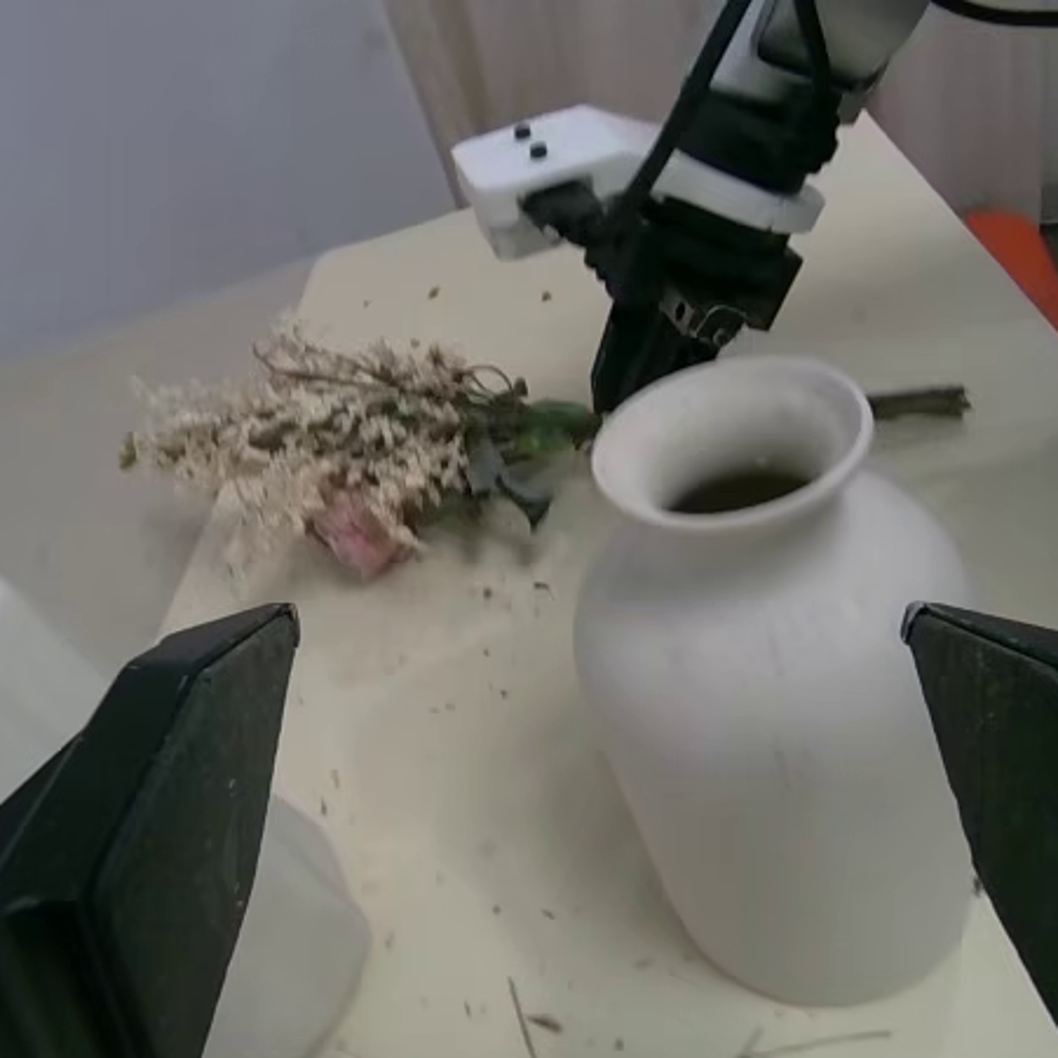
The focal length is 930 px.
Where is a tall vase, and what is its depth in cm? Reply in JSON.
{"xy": [742, 662], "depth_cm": 17.2}
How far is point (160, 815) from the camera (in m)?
0.066
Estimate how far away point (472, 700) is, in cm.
32.2
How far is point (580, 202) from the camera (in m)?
0.304
